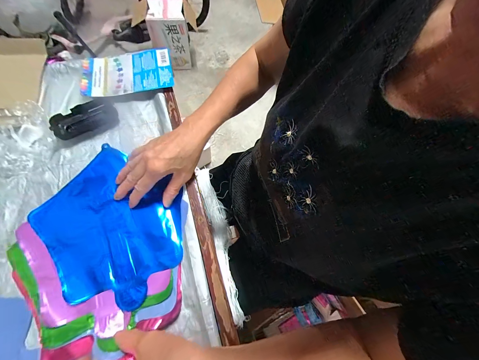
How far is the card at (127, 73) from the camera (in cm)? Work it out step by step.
Opposite edges: (80, 82), (172, 67)
Actual span: about 19.9 cm
Span in pixels = sqrt((172 - 80)^2 + (82 - 67)^2) = 93 px
Focal length: about 200 px
Depth = focal length * actual span / span in pixels = 200 * 19.9 / 93 = 42.8 cm
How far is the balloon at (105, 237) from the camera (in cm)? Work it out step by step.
Opposite edges: (64, 300), (183, 190)
Actual span: about 26.5 cm
Span in pixels = sqrt((183 - 64)^2 + (300 - 190)^2) = 162 px
Depth = focal length * actual span / span in pixels = 200 * 26.5 / 162 = 32.7 cm
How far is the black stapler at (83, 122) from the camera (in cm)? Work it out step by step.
Opposite edges: (49, 128), (116, 110)
Actual span: about 13.4 cm
Span in pixels = sqrt((116 - 49)^2 + (128 - 110)^2) = 69 px
Depth = focal length * actual span / span in pixels = 200 * 13.4 / 69 = 38.8 cm
